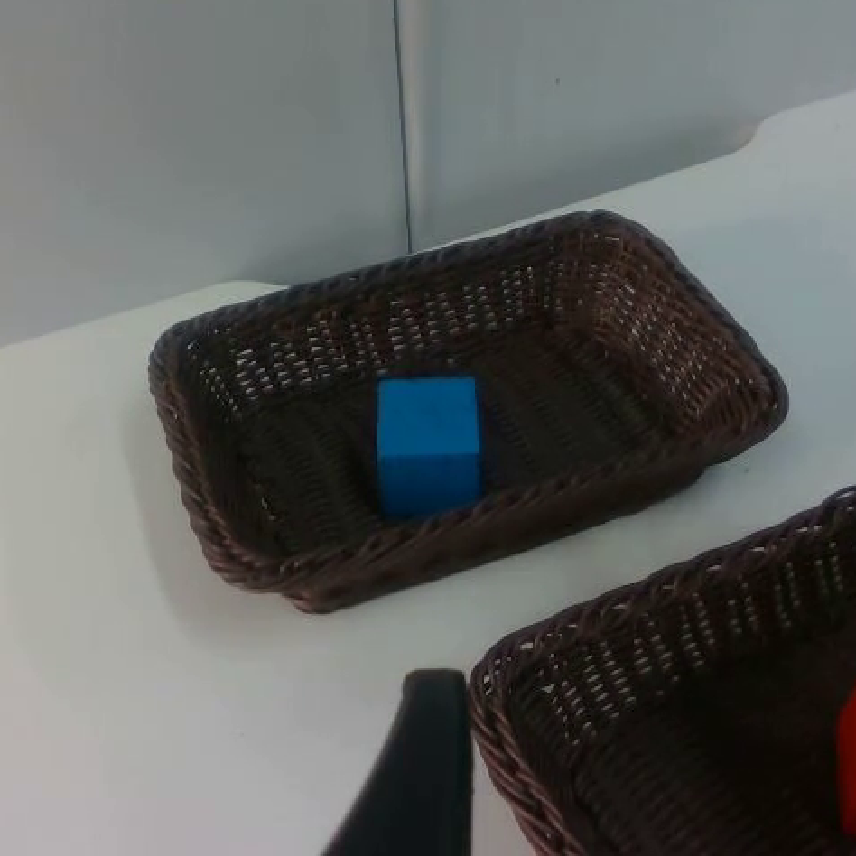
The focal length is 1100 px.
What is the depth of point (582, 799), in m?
0.460
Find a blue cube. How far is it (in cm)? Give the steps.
Pixel: (428, 446)
Endpoints: (376, 447), (481, 447)
Apparent size = 481 - 376 = 105 px
Real size ≈ 5.0 cm
Depth = focal length * real size / apparent size = 1100 * 5.0 / 105 = 52.4 cm
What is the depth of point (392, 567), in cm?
51.9
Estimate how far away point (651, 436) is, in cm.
59.7
